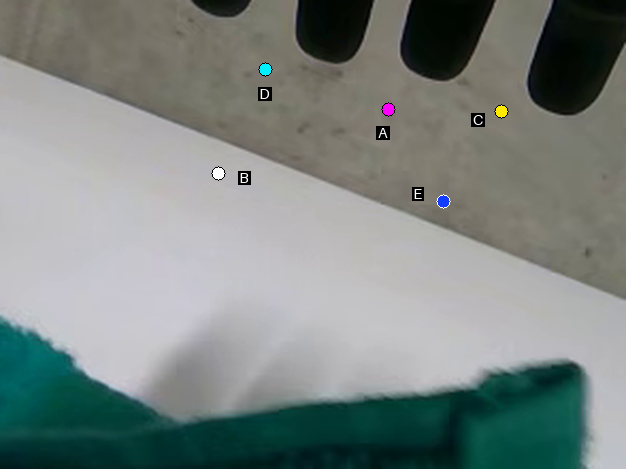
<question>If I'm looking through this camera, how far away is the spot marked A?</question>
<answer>20.9 inches</answer>
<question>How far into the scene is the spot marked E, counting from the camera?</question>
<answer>21.1 inches</answer>
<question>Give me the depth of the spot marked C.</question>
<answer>20.3 inches</answer>
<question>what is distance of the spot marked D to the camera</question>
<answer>21.3 inches</answer>
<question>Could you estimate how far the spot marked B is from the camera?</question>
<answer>18.1 inches</answer>
